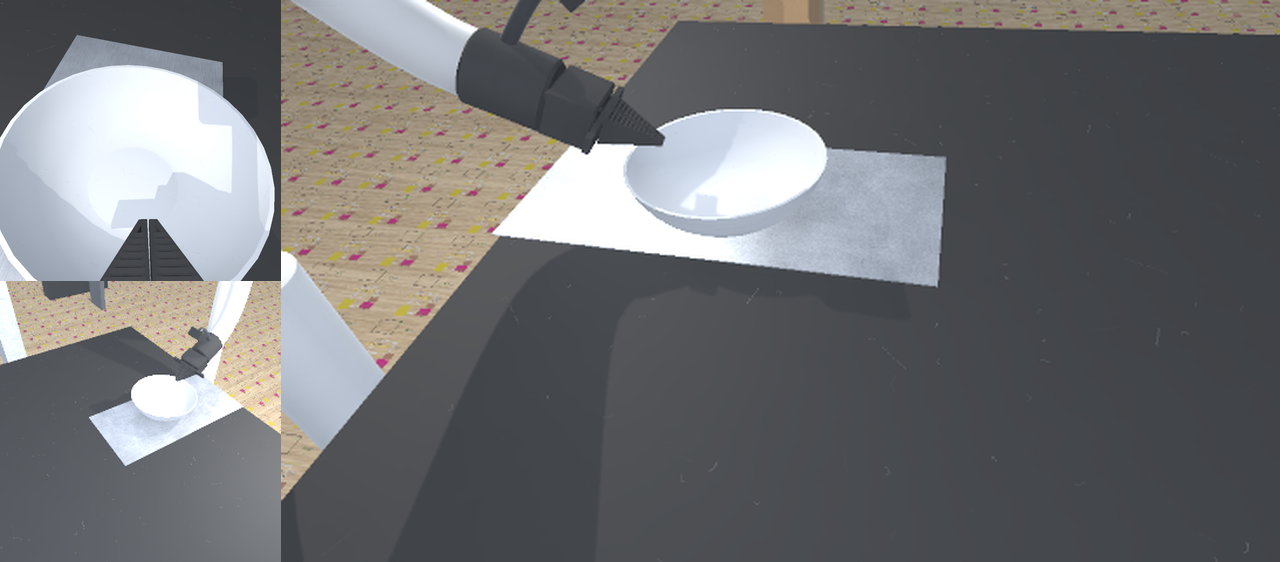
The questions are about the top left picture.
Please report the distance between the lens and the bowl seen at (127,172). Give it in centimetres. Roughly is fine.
22 centimetres

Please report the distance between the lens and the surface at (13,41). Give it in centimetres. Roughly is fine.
33 centimetres

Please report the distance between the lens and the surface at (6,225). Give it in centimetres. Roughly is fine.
14 centimetres

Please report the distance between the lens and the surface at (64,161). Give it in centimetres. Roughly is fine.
21 centimetres

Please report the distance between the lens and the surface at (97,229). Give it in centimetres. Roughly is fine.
19 centimetres

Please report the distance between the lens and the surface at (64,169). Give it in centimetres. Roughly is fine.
21 centimetres

